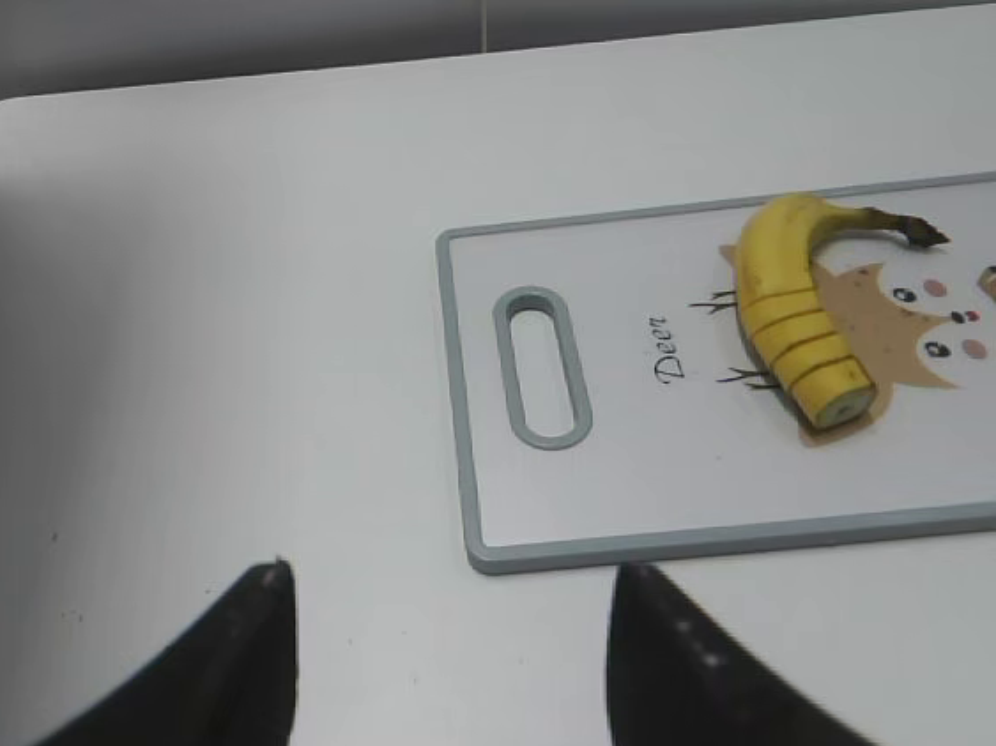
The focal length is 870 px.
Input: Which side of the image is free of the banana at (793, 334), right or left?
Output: left
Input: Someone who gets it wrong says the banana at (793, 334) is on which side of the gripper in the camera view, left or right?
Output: left
